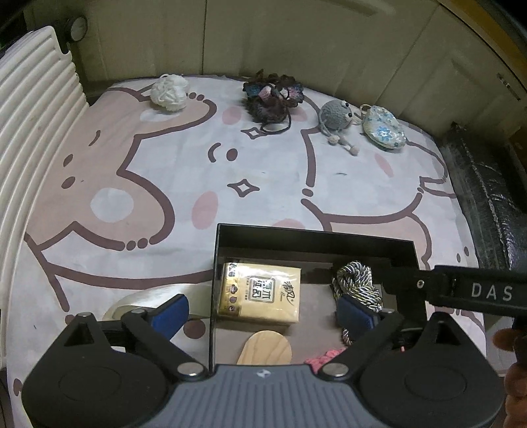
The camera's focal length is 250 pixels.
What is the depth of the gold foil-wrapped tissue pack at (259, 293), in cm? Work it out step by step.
Actual size ≈ 5.0 cm
Endpoints: (257, 321), (263, 264)
Apparent size = √((263 - 257)² + (321 - 264)²) = 57 px
Distance from the camera = focal length · actual size / apparent size = 250 · 5.0 / 57 = 21.9 cm
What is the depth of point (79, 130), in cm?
28.7
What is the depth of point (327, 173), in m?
0.317
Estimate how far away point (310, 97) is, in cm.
37.5
